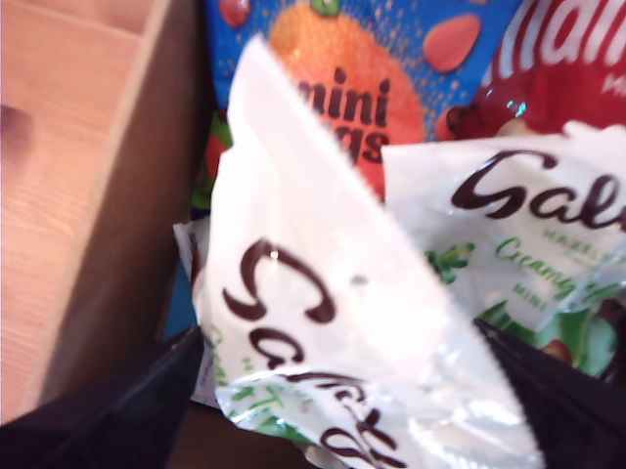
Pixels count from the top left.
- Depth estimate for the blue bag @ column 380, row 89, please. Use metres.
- It's roughly 0.15 m from the lens.
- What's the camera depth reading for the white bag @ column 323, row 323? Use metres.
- The camera is 0.10 m from the white bag @ column 323, row 323.
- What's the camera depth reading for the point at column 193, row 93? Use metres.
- About 0.17 m.
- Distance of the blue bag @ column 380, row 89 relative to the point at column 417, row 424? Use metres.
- approx 0.11 m
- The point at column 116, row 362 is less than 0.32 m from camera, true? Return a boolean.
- True
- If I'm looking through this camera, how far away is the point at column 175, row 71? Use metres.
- I'd estimate 0.15 m.
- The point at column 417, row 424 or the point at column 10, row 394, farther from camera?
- The point at column 10, row 394.
